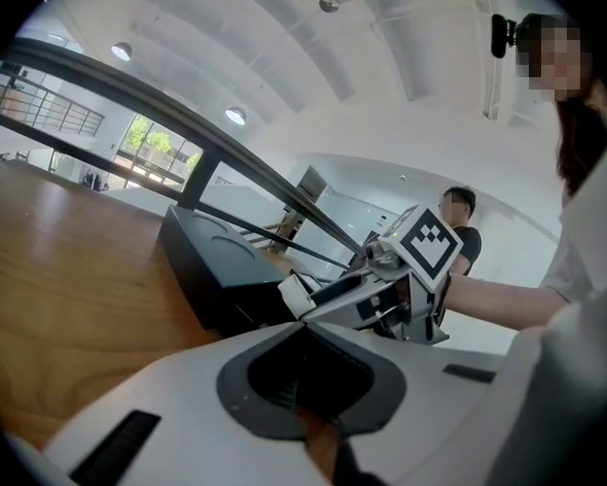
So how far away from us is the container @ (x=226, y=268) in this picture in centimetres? 18cm.
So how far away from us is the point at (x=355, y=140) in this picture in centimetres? 212cm.
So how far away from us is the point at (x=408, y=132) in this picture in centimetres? 161cm.
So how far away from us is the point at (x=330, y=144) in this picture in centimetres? 242cm.
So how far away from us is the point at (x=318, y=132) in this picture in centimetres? 273cm.
